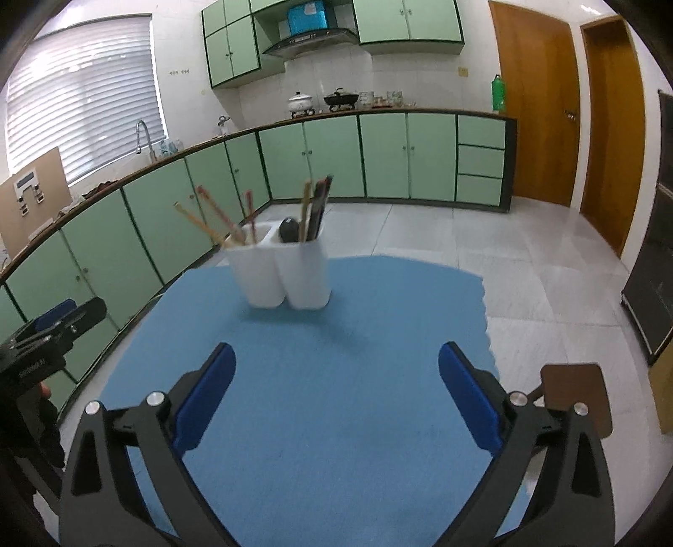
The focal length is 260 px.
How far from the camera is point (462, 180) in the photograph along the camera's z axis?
165.5 cm

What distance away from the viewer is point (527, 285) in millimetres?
1036

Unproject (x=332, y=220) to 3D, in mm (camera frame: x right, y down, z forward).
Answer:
(-36, -409, 1864)

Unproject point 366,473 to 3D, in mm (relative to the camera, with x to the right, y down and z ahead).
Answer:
(27, 190, 193)

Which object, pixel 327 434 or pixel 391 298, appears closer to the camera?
pixel 327 434

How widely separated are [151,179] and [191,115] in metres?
1.145

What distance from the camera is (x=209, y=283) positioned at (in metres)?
0.490

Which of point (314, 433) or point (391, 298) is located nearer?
point (314, 433)

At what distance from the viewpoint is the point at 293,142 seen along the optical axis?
6.306ft

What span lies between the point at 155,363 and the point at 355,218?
1672 millimetres

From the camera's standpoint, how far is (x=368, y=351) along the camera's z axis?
0.318 m

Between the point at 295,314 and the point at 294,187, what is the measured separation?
2.019 m

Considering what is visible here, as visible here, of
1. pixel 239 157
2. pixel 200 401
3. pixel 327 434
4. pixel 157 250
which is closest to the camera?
pixel 200 401

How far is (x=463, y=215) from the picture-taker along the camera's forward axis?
170.2 centimetres

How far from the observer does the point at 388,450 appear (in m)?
0.212

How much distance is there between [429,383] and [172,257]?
5.296ft

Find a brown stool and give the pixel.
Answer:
[576,396]

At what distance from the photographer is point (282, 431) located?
9.44 inches
